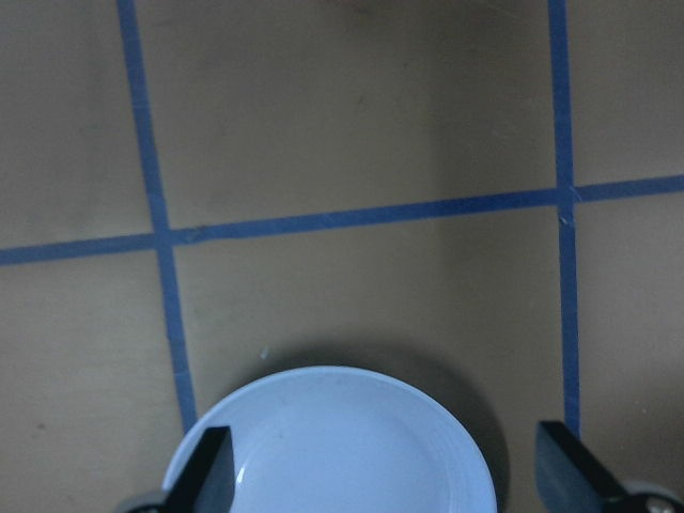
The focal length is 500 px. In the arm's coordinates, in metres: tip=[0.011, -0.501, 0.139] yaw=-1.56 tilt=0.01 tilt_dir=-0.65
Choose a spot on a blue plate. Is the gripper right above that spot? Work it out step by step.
Blue plate: pixel (330, 449)
Where the gripper would land: (364, 331)
Error right in the picture ~ -0.022 m
Error up in the picture ~ -0.075 m
Picture right, in the arm's axes = (cos(yaw), sin(yaw)) = (cos(-1.56), sin(-1.56)) = (0.011, -1.000)
Picture up, in the arm's axes = (-sin(yaw), cos(yaw)) = (1.000, 0.011)
Move = error right * picture right + error up * picture up = -0.022 * (0.011, -1.000) + (-0.075) * (1.000, 0.011) = (-0.075, 0.021) m
Goal = tip + move = (0.011, -0.501) + (-0.075, 0.021) = (-0.064, -0.480) m
Distance to move = sqrt((-0.075)**2 + 0.021**2) = 0.078 m
Lined up (within 0.02 m)? 0.078 >= 0.02, so no
